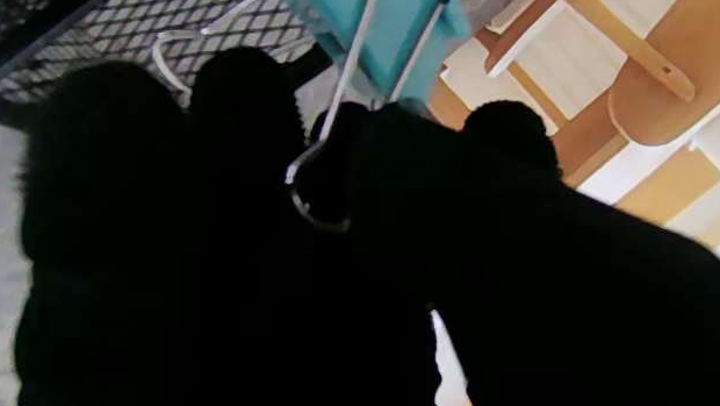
Estimate how far from the lens point (561,77) is. Report lengths in millimetres. Number only.
332
Point (636,179) and point (513,40): distance? Report lengths in millimetres. Number only.
112
How far is point (112,279) from me, looking through this camera? Report lengths in millimetres. Number only.
74
